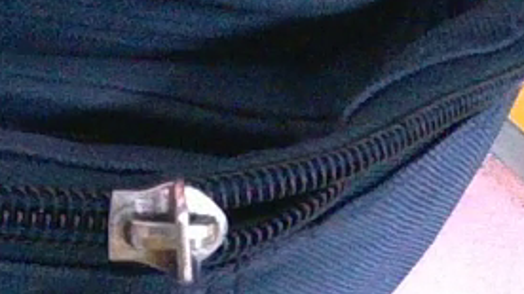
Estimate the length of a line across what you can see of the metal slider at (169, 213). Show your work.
True span ≈ 1.2 cm
Edge pixels: (152, 268), (180, 180)
Apparent span = √((180 − 152)² + (268 − 180)²) = 92 px
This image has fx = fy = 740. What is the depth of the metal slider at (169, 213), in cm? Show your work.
Distance from the camera = focal length × true span / apparent span = 740 × 1.2 / 92 = 9.7 cm
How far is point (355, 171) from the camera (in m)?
0.110
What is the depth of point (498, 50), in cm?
13.2
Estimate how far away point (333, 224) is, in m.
0.115
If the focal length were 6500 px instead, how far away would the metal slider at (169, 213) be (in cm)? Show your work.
Distance from the camera = focal length × true span / apparent span = 6500 × 1.2 / 92 = 84.8 cm
